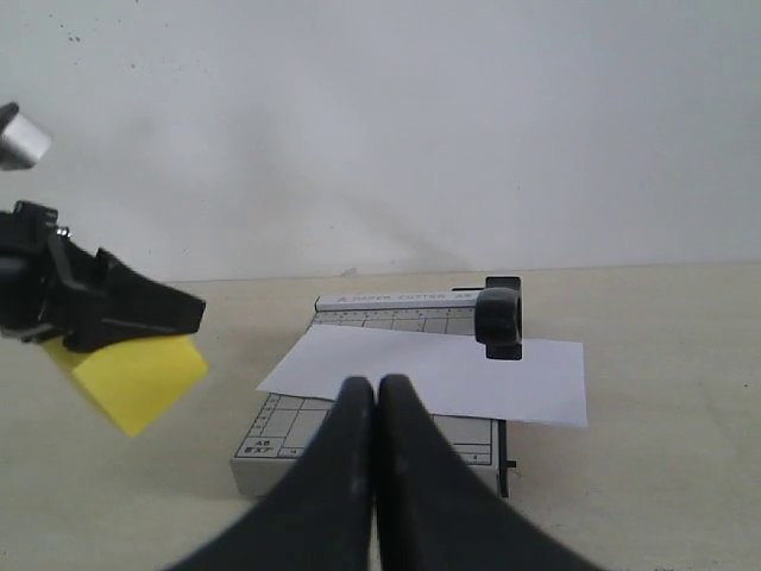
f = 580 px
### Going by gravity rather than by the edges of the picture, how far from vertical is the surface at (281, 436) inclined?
90°

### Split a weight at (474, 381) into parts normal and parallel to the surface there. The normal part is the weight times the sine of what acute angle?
88°

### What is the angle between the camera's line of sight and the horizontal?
25°

